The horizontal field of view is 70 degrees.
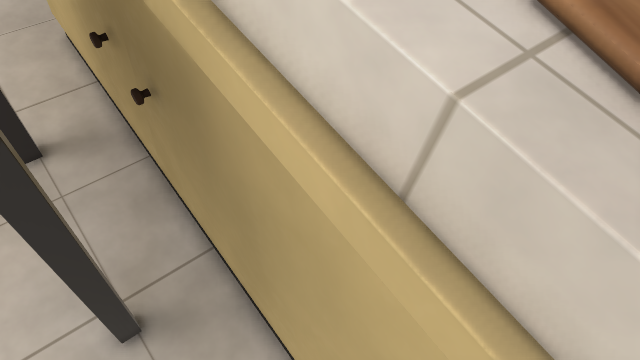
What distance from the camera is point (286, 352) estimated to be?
0.962m

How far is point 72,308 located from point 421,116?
993 mm

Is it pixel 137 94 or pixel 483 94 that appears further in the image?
pixel 137 94

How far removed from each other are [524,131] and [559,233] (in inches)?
1.59

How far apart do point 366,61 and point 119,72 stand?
841mm

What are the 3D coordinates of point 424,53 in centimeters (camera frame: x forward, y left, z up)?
(19.2, -4.4, 5.4)

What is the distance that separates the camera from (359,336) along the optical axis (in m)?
0.515

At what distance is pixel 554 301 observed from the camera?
0.619 feet

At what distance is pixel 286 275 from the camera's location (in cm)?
63.8

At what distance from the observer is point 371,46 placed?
0.205 metres

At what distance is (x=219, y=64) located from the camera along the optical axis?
0.992ft

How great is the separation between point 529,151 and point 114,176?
114.7 centimetres

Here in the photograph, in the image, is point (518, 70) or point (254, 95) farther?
point (254, 95)

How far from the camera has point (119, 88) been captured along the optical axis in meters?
1.007

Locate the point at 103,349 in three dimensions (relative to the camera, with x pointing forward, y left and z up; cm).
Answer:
(92.2, 44.0, -34.4)

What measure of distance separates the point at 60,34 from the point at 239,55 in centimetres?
138.7

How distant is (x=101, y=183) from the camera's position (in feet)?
3.714

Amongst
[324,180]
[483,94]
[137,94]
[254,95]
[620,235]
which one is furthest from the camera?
[137,94]

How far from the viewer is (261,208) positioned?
0.584 meters

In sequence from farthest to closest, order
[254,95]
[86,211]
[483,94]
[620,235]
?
1. [86,211]
2. [254,95]
3. [483,94]
4. [620,235]

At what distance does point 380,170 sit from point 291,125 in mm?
59

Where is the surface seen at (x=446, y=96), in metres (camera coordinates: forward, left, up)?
(0.183, -0.051, 0.034)
